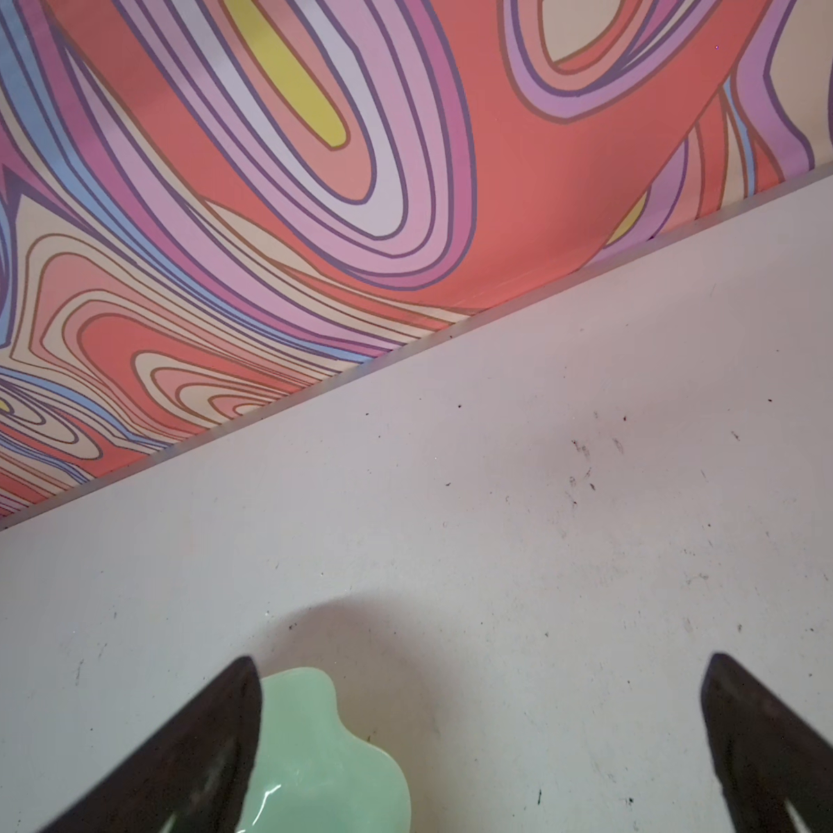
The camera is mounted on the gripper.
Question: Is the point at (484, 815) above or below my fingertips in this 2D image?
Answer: below

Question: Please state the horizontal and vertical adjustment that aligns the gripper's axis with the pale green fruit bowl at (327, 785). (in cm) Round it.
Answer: left 9 centimeters; down 23 centimeters

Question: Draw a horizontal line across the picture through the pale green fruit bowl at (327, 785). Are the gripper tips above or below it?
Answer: above

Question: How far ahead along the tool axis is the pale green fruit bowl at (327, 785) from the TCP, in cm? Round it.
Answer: approx. 10 centimeters

